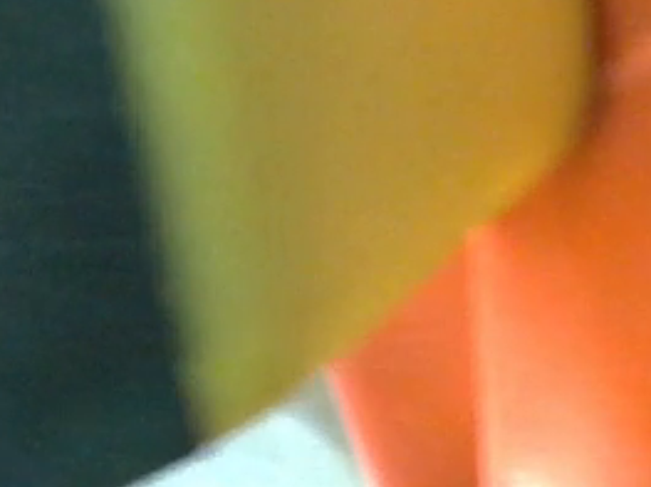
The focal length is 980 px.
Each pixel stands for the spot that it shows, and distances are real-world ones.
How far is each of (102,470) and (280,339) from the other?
0.044ft

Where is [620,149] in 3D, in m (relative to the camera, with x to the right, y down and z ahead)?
(0.023, -0.007, 0.077)

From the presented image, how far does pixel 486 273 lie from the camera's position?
0.293ft

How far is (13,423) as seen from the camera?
0.183 feet

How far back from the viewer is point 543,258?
0.08 metres

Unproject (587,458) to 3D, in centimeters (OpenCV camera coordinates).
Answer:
(2.3, 1.9, 8.5)

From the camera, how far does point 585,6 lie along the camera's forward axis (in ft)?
0.24

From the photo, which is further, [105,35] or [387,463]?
[387,463]

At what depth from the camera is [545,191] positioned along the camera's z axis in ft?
0.27

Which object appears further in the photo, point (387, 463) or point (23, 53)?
point (387, 463)

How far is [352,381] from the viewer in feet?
0.35

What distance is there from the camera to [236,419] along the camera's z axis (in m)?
0.06

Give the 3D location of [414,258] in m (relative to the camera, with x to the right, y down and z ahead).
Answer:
(0.006, 0.001, 0.063)

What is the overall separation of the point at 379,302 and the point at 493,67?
17 millimetres

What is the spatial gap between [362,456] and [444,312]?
0.91 inches

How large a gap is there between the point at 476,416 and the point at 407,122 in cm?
4.3

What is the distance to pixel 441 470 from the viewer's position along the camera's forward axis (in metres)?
0.10

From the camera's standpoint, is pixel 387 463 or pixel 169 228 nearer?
pixel 169 228

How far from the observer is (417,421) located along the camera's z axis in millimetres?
100

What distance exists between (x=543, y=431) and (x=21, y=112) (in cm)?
5.7
